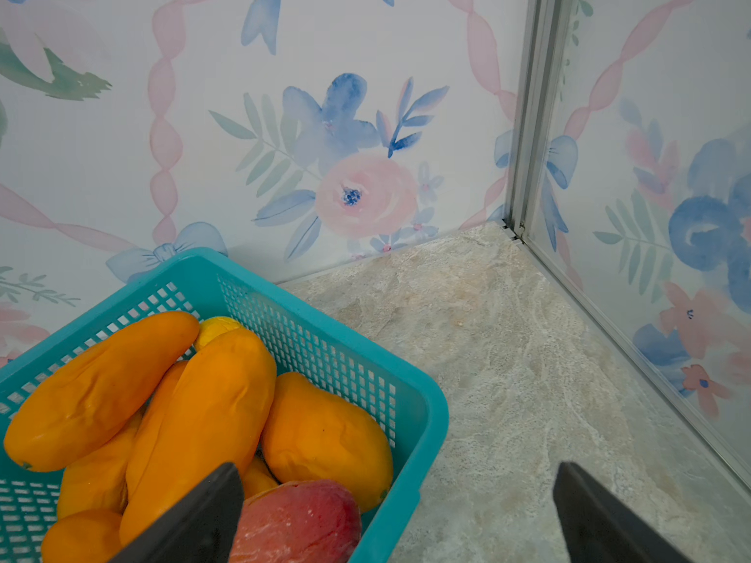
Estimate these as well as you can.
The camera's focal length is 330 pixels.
Q1. lateral offset of the teal basket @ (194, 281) from the gripper fingers? Round it.
A1. Left: 25 centimeters.

Q2. The yellow fruit @ (324, 439) left of the gripper?
A2. Yes.

Q3. what's the forward distance to the yellow fruit @ (324, 439) from the fingertips along the approach axis
Round it.
A3. Approx. 12 centimeters.

